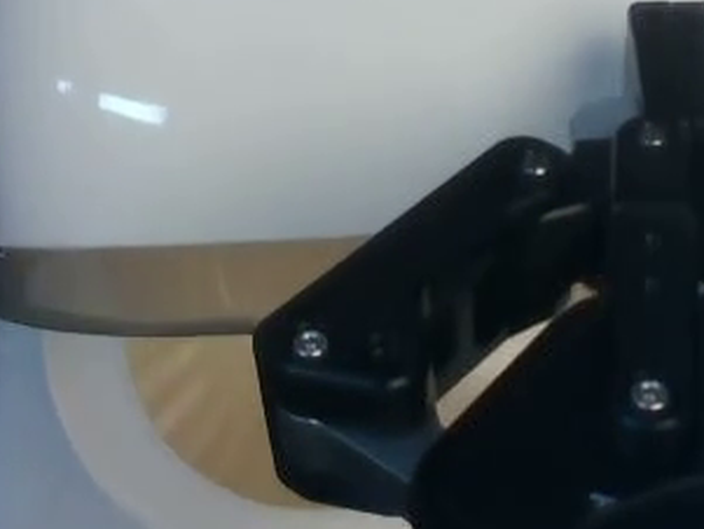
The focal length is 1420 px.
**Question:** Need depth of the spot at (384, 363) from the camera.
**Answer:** Somewhere near 15.6 centimeters.

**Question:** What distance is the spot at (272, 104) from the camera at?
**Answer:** Its depth is about 27.2 centimeters.

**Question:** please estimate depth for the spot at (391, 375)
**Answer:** About 15.5 centimeters from the camera.

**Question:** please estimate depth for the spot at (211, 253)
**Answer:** Depth: 28.1 centimeters.

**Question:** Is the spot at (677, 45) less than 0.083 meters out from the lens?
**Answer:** no

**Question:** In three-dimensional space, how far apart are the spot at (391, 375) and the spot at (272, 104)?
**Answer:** roughly 12.6 centimeters

